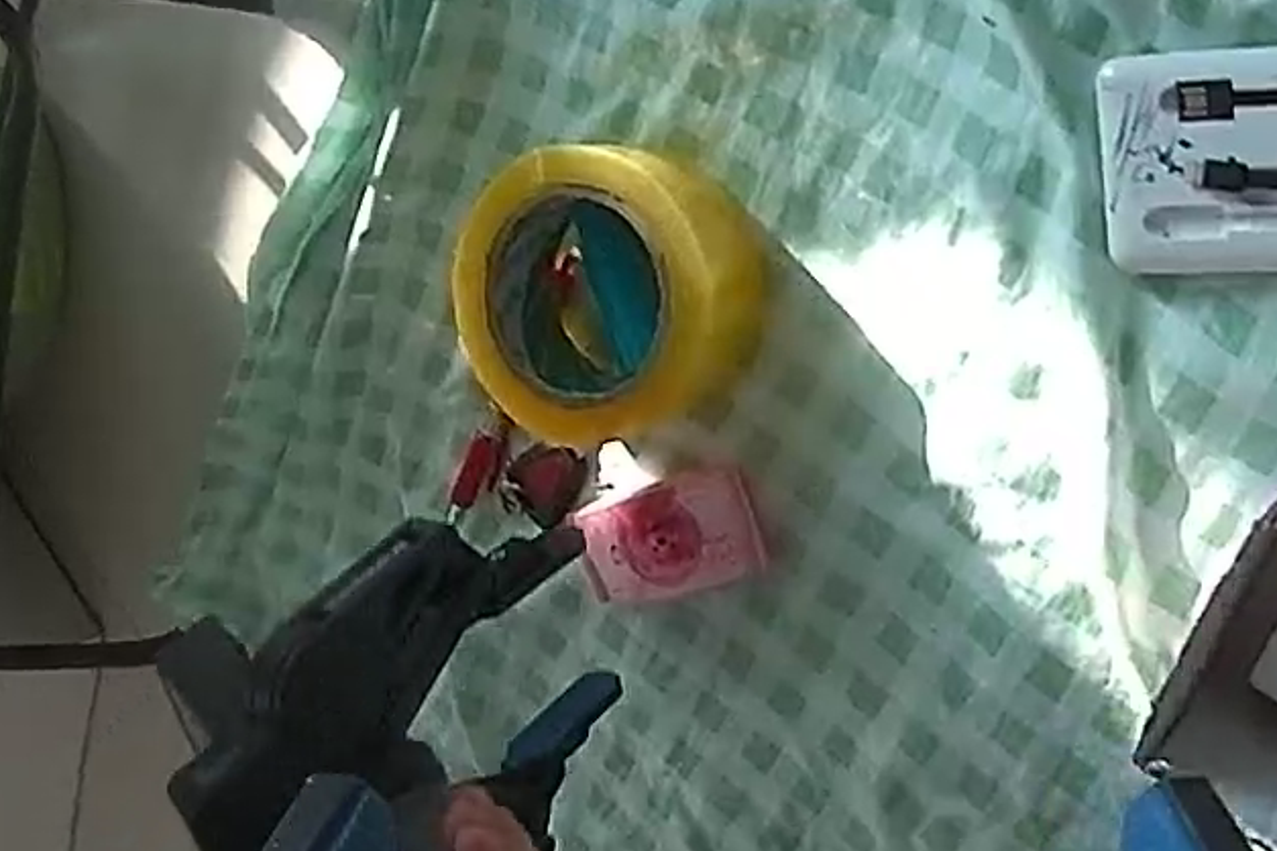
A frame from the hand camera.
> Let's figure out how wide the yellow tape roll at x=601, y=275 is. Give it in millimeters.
121 millimeters
